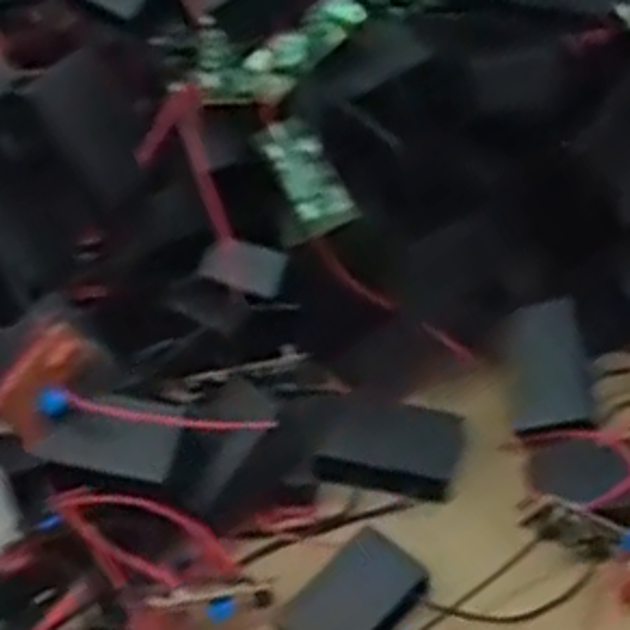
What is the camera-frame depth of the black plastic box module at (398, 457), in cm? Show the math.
Edges: (319, 437), (460, 465)
Physical size across the view ≈ 5.1 cm
Size in pixels = sqrt((460 - 319)^2 + (465 - 437)^2) = 144 px
Focal length ≈ 1230 px
Distance from the camera = focal length * physical size / size in pixels = 1230 * 5.1 / 144 = 43.6 cm
